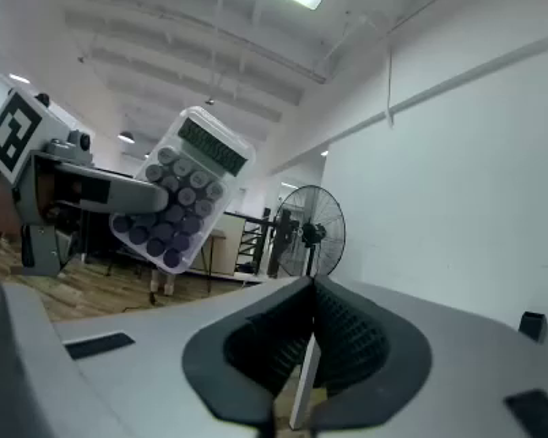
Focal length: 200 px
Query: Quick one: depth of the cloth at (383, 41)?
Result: I'd need a view that shows the cloth, and this one doesn't.
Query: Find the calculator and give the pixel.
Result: (185, 188)
